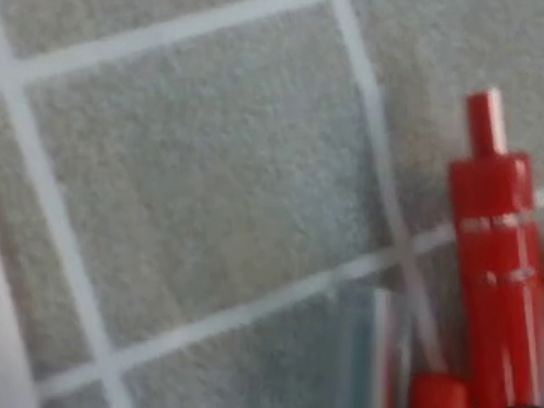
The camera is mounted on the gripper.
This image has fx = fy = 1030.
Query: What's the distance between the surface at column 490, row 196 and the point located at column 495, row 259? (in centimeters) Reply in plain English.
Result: In the real scene, the surface at column 490, row 196 and the point located at column 495, row 259 are separated by 0.8 cm, point to point.
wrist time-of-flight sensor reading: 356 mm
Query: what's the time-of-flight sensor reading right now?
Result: 356 mm
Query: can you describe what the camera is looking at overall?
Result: it's a blurry close-up of a greyish speckled surface with white lines crossing it in a grid. on the right there's a shiny red cylindrical object with a narrow tip, and near the bottom there's something clear-looking next to another bit of red.
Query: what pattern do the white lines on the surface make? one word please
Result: grid
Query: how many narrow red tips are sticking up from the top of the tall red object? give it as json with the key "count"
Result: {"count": 1}
